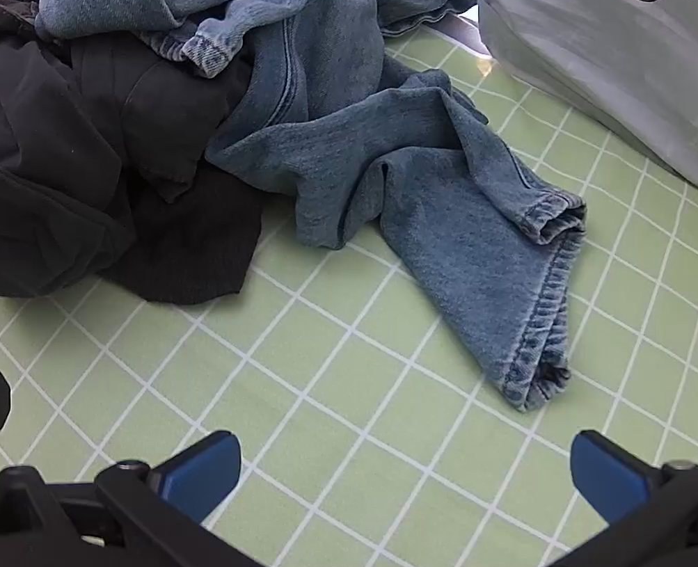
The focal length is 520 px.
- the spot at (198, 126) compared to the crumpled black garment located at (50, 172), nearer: the crumpled black garment located at (50, 172)
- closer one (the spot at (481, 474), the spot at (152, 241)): the spot at (481, 474)
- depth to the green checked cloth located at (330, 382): 28 cm
